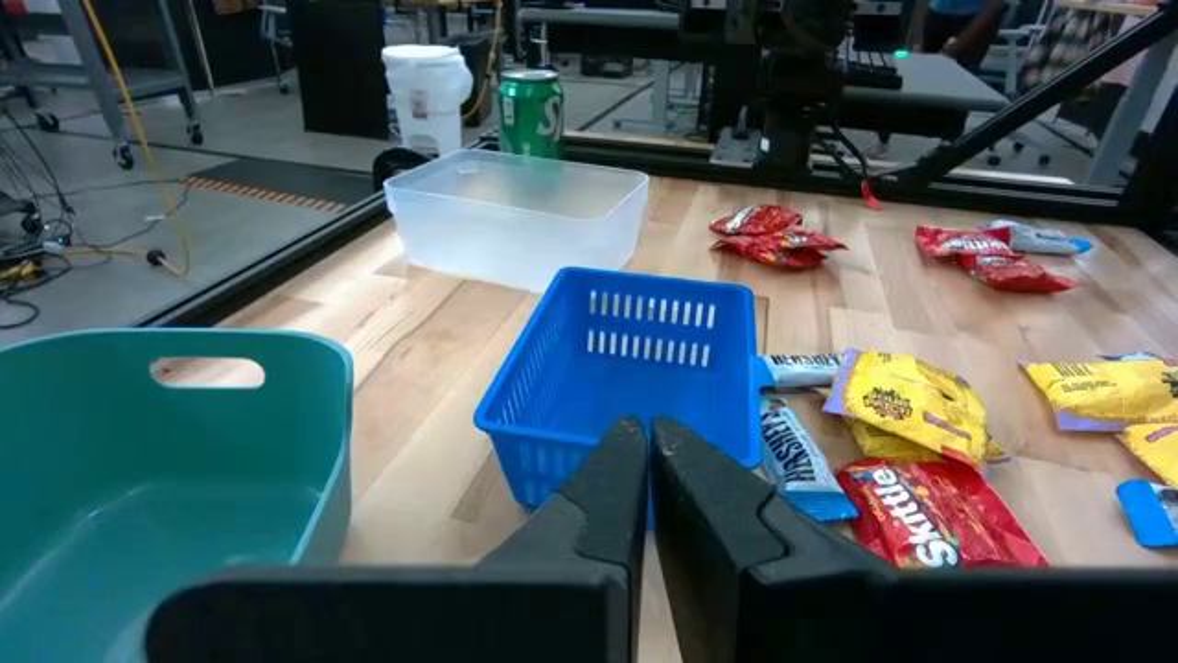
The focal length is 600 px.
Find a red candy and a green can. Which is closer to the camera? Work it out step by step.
Red candy: at (1013, 275), depth ≈ 46.7 cm
Green can: at (529, 91), depth ≈ 55.8 cm
Depths: 46.7 < 55.8
Answer: red candy
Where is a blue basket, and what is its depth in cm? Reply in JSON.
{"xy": [635, 343], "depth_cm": 36.3}
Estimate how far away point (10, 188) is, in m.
2.904
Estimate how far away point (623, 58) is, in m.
1.043
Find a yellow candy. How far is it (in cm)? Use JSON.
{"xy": [897, 395], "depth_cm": 30.4}
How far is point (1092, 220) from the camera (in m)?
0.618
